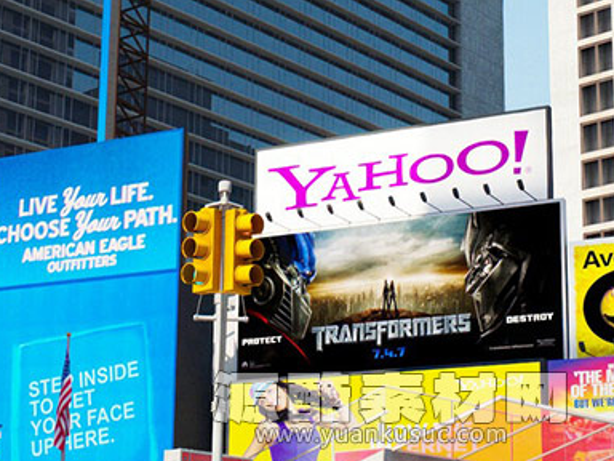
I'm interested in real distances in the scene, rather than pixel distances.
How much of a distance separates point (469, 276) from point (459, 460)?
22.9 metres

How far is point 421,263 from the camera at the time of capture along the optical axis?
52.2 m

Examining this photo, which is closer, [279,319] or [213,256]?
[213,256]

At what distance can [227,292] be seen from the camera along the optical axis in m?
18.6

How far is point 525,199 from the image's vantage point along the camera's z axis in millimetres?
52015

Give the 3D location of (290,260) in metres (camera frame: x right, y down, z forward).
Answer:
(-0.69, 1.25, 55.50)

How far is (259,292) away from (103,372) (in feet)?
26.4

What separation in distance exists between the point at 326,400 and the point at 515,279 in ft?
35.4

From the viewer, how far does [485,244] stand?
50.5 m

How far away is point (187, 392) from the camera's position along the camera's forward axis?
57472 mm

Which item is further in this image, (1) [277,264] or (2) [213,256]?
(1) [277,264]

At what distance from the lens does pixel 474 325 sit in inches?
1987

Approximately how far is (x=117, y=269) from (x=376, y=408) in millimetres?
12924

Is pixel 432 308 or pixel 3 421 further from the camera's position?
pixel 3 421

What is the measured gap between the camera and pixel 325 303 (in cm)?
5433

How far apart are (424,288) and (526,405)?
21.2m

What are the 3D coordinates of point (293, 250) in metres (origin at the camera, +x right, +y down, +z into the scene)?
(-0.56, 0.86, 55.41)

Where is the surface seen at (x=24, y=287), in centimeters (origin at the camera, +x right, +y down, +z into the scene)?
(-1284, 262, 6112)

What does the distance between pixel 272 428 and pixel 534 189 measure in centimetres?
1387

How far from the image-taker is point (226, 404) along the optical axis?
760 inches

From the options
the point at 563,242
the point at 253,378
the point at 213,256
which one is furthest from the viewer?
the point at 253,378

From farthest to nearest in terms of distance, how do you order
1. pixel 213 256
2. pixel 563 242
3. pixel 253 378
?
1. pixel 253 378
2. pixel 563 242
3. pixel 213 256

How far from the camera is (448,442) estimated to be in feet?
105
